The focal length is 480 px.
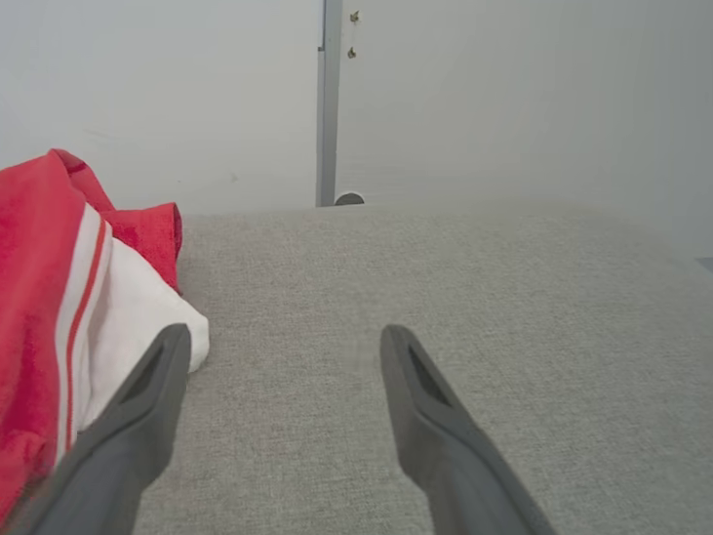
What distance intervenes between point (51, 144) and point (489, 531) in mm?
589

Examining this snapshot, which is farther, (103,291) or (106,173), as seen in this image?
(106,173)

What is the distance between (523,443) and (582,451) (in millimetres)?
25

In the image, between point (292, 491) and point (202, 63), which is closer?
point (292, 491)

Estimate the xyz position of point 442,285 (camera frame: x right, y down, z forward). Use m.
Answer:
(0.052, 0.011, 0.307)

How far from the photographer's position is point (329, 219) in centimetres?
38.8

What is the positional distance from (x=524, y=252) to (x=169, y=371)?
311 millimetres

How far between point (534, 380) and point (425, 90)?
487 millimetres

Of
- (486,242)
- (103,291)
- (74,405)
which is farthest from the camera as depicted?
(486,242)

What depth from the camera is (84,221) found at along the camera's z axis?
0.679ft

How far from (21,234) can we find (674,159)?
0.88 m

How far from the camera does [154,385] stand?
0.08 metres

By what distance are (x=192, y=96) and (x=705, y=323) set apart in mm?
491

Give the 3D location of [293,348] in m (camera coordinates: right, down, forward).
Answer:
(-0.033, 0.041, 0.244)

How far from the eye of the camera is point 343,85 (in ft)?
2.01

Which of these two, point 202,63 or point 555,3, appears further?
point 555,3

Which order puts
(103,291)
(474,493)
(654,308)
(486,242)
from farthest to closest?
(486,242) → (654,308) → (103,291) → (474,493)

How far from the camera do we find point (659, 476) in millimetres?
208

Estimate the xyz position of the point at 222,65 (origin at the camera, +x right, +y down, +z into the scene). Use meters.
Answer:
(-0.144, -0.218, 0.512)

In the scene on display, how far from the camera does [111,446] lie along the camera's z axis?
0.07 m

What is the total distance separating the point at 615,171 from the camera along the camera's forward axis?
2.560 ft

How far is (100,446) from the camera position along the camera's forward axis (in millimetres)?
69

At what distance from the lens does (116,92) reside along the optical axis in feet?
1.62
